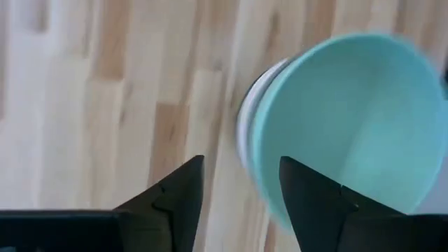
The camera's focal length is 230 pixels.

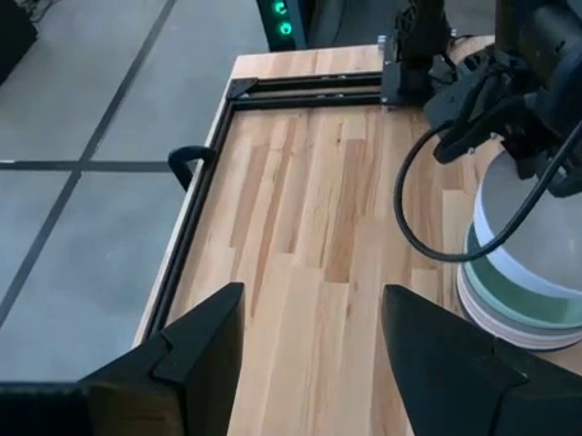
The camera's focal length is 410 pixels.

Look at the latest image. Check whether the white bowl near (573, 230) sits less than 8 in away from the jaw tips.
No
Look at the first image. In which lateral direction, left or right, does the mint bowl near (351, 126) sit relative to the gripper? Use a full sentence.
The side of the gripper that the mint bowl near (351, 126) is on is the right.
